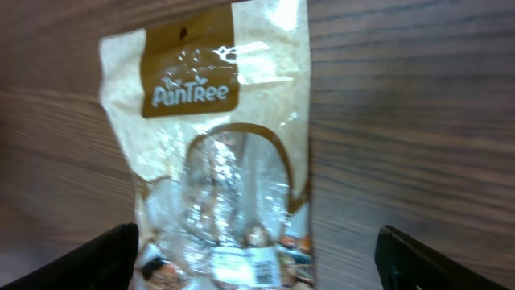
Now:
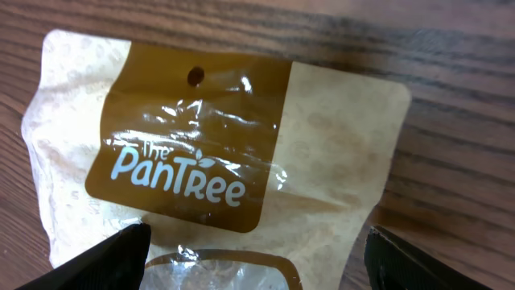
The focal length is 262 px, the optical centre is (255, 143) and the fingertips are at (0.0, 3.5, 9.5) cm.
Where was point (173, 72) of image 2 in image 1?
[171, 35]
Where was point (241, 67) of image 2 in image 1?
[205, 17]
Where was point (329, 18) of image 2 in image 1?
out of view
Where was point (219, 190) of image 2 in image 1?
[213, 93]
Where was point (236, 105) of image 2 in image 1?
[208, 41]
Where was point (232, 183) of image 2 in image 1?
[219, 87]
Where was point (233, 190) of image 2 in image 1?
[221, 91]
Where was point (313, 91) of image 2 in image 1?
[248, 16]
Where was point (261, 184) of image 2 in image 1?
[235, 82]
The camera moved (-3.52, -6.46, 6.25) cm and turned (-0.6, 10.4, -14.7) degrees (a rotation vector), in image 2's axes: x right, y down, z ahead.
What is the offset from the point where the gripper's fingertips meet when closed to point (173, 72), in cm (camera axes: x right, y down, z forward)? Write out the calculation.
Same point in image 1: (171, 35)
Lens distortion: small
Corrected for the turn = (171, 35) rotated by (0.6, -10.4, 14.7) degrees = (149, -1)
Disparity in y = -1 - 72 = -73 px
Pixels from centre = -1 - 143 = -144 px
Depth = (focal length * move down - pixels from centre * move ahead) / disparity = (262 * (-6.46) - (-144) * 6.25) / (-73) = (-1692.52 - (-900)) / (-73) = -792.52 / (-73) = 10.9 cm
Right of the camera = (x - centre x) * depth / focal length = (173 - 255) * 10.9 / 262 = -3.4 cm
Down from the camera = (y - centre y) * depth / focal length = (72 - 143) * 10.9 / 262 = -3.0 cm
From the fingertips = (right, down, depth) - fingertips = (-3.4, -3.0, 10.9) - (0.0, 3.5, 9.5) = (-3.4, -6.5, 1.4) cm
Would the fingertips close on that exact spot? no
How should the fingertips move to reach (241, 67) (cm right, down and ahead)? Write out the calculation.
Same point in image 1: (205, 17)
Lens distortion: small
Corrected for the turn = (205, 17) rotated by (0.6, -10.4, 14.7) degrees = (190, -7)
Disparity in y = -7 - 67 = -74 px
Pixels from centre = -7 - 143 = -150 px
Depth = (focal length * move down - pixels from centre * move ahead) / disparity = (262 * (-6.46) - (-150) * 6.25) / (-74) = (-1692.52 - (-937.5)) / (-74) = -755.02 / (-74) = 10.2 cm
Right of the camera = (x - centre x) * depth / focal length = (241 - 255) * 10.2 / 262 = -0.5 cm
Down from the camera = (y - centre y) * depth / focal length = (67 - 143) * 10.2 / 262 = -3.0 cm
From the fingertips = (right, down, depth) - fingertips = (-0.5, -3.0, 10.2) - (0.0, 3.5, 9.5) = (-0.5, -6.5, 0.7) cm
Would the fingertips close on that exact spot? no
